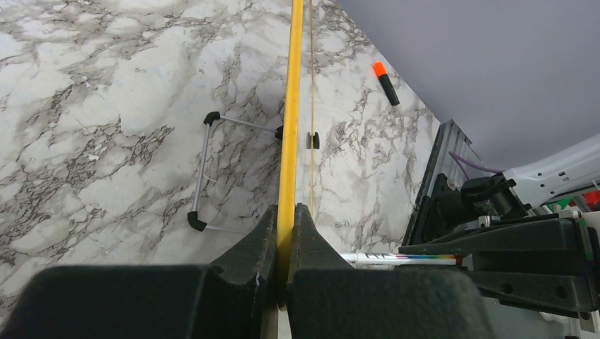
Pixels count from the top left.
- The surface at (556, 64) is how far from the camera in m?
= 0.628
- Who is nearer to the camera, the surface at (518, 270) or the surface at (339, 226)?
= surface at (518, 270)
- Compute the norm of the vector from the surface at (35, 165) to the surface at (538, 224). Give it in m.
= 0.421
